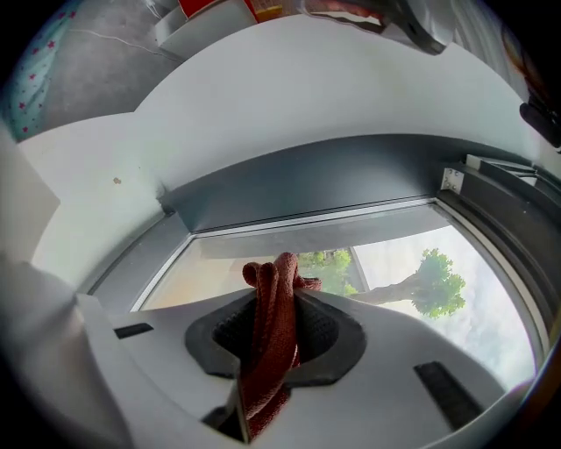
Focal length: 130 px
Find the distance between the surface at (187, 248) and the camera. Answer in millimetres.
around 279 mm

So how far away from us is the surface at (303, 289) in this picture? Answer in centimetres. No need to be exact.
around 10 cm

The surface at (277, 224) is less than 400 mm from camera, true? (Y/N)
Y

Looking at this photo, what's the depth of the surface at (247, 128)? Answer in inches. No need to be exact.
around 8 in

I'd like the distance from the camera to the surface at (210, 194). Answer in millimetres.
around 241 mm

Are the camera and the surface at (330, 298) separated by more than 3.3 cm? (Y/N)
Y

